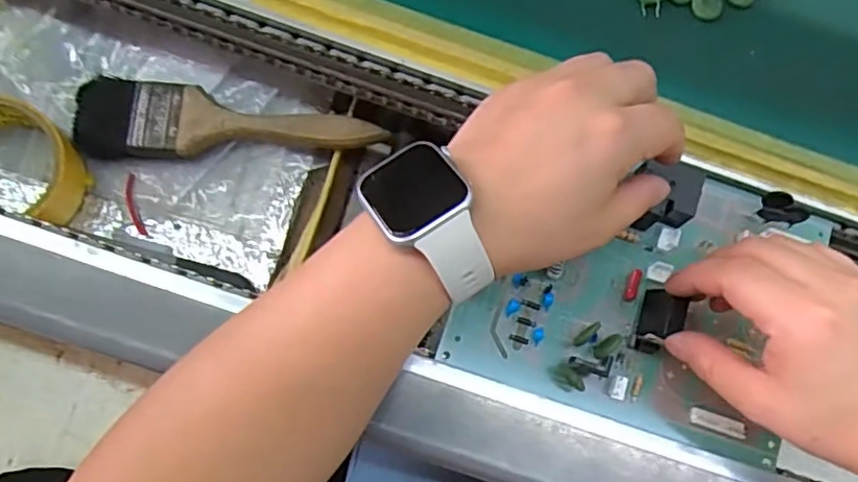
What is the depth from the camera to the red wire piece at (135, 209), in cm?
40.6
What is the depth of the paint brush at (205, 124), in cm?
40.3
